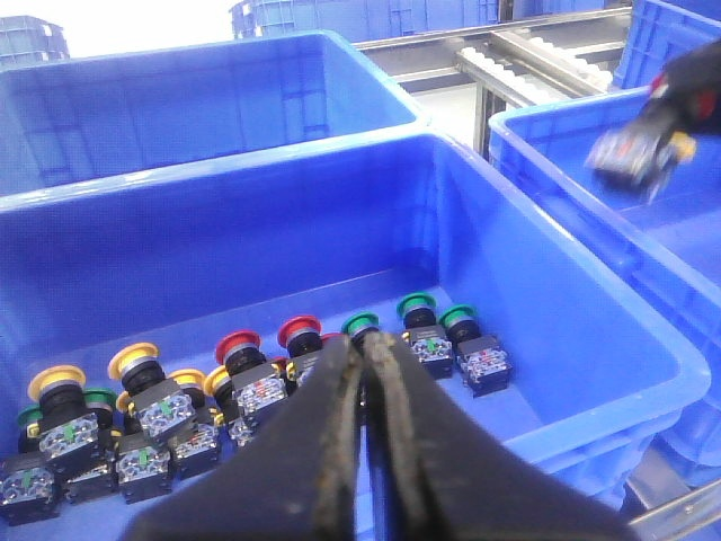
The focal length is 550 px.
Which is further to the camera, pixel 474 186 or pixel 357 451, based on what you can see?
pixel 474 186

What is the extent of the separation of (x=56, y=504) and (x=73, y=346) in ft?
0.500

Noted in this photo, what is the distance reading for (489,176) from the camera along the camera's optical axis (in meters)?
0.450

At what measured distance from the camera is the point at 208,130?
76.3 cm

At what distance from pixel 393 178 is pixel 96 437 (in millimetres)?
323

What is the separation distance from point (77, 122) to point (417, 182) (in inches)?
17.79

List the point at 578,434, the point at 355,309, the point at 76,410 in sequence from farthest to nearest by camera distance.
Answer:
the point at 355,309
the point at 76,410
the point at 578,434

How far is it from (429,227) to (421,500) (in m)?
0.503

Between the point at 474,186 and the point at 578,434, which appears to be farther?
the point at 474,186

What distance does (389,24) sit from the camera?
1541mm

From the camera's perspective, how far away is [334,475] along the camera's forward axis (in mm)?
69

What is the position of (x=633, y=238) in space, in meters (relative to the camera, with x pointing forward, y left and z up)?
(0.388, -0.190, 0.005)

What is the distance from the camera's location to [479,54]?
3.946 ft

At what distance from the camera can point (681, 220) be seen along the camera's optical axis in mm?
664

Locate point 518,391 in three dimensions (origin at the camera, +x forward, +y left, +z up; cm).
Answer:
(47.0, -13.3, -12.4)

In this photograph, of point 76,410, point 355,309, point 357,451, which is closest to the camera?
point 357,451

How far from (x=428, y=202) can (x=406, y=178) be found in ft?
0.117

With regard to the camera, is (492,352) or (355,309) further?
(355,309)

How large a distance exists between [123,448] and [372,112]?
429 mm

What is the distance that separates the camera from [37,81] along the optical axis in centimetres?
65.9

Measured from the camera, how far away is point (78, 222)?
1.440ft

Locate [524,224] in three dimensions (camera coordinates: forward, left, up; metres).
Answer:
(0.412, -0.121, 0.015)

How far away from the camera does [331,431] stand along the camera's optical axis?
0.081m
